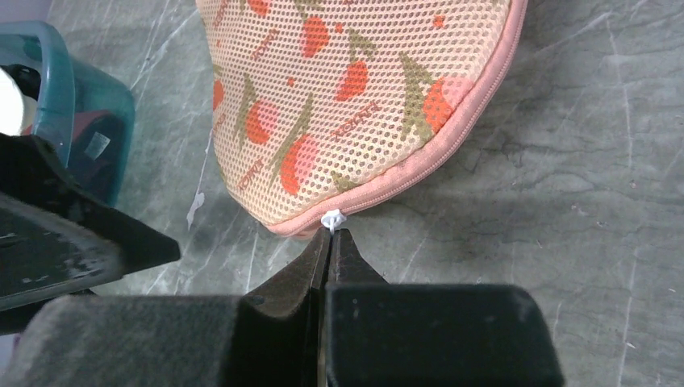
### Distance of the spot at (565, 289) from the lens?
14.5 cm, roughly.

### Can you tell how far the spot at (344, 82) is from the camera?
That's 15.6 cm.

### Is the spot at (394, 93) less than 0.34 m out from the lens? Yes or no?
yes

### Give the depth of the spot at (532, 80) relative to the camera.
That's 16.3 cm.

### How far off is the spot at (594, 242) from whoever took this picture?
Close to 14.2 cm.

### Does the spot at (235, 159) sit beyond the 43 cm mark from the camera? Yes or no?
no

